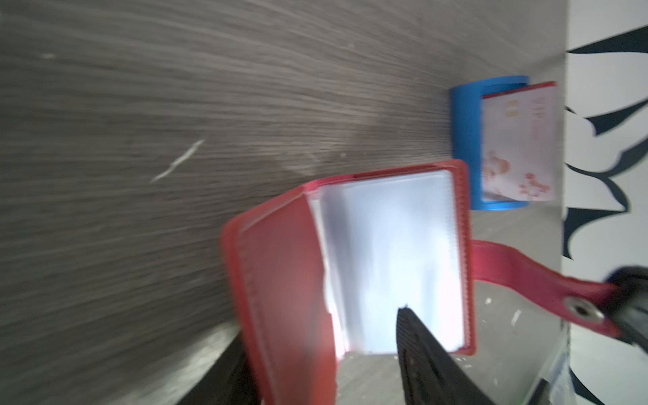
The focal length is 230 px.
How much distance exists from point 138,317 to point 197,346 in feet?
0.08

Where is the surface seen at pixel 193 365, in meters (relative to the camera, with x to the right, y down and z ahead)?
(-0.055, 0.065, 0.093)

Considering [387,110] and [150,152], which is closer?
[150,152]

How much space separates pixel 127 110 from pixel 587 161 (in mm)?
752

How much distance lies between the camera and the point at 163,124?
8.6cm

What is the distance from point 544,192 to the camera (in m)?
0.19

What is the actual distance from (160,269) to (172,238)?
1.2 centimetres

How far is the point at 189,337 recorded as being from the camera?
92 mm

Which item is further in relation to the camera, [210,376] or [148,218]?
[148,218]

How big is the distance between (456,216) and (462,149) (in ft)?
0.44

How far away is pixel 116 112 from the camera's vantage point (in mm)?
78

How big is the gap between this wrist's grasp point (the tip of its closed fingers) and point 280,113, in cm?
9.3

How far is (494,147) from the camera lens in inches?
7.80

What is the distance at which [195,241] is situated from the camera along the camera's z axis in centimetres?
9.3

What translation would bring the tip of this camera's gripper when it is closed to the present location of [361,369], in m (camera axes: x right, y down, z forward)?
(0.024, 0.058, 0.057)

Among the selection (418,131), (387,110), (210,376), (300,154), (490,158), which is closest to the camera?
(210,376)

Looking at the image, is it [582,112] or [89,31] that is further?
[582,112]

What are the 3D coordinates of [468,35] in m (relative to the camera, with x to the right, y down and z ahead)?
(0.138, -0.147, 0.220)

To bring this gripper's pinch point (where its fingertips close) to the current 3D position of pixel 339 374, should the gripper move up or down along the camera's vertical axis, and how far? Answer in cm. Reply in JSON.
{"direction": "down", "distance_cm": 5.3}

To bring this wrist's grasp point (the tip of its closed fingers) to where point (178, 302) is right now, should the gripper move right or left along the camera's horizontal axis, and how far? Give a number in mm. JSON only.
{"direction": "left", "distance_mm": 59}

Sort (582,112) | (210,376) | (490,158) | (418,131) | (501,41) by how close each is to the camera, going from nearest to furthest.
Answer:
(210,376), (418,131), (490,158), (501,41), (582,112)

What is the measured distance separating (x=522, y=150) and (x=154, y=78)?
0.25 m

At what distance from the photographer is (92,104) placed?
7.4 centimetres

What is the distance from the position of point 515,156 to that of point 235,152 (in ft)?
0.72

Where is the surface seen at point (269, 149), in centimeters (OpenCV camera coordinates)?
(-2.7, -2.2, 10.9)

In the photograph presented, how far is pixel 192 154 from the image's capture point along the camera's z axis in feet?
0.30

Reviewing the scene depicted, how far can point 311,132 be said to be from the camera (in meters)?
0.12
